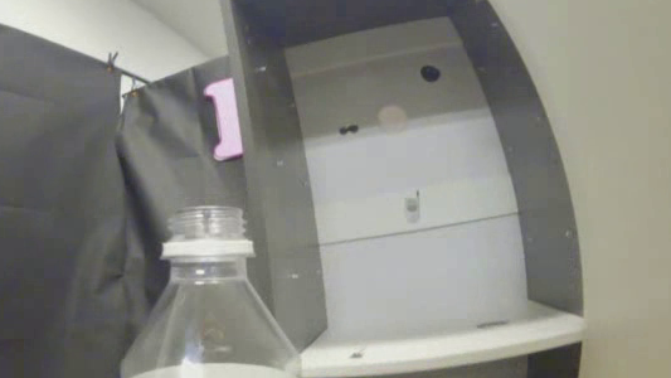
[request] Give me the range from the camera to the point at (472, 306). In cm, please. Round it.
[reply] About 66 centimetres
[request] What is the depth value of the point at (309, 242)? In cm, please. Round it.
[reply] About 65 centimetres
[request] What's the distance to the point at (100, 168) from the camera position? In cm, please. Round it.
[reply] About 115 centimetres
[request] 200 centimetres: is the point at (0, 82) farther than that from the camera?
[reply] No
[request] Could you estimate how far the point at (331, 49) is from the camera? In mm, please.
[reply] About 819 millimetres
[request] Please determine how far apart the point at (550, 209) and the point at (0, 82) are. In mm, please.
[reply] About 1353 millimetres
